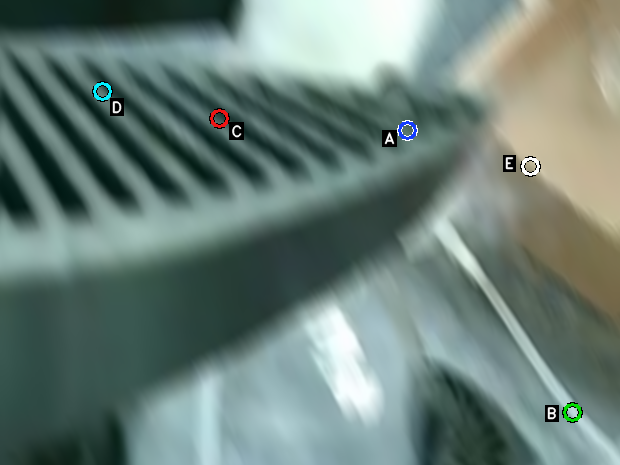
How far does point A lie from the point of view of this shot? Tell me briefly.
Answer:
It's about 87 millimetres away.
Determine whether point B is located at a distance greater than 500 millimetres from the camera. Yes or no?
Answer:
No
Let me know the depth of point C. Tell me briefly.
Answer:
I'd estimate 75 millimetres.
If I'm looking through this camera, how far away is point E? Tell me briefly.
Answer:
Close to 209 millimetres.
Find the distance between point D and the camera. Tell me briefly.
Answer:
Depth: 70 millimetres.
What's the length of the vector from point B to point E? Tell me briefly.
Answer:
I get 66 millimetres.
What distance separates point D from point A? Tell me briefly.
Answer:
roughly 33 millimetres
